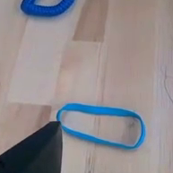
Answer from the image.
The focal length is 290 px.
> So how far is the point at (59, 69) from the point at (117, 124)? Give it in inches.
3.0 inches
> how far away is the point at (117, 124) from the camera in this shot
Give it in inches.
9.8 inches
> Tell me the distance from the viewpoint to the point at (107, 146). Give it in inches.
9.5 inches
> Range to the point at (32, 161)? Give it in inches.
2.9 inches
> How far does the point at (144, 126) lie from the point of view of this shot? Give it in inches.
9.6 inches
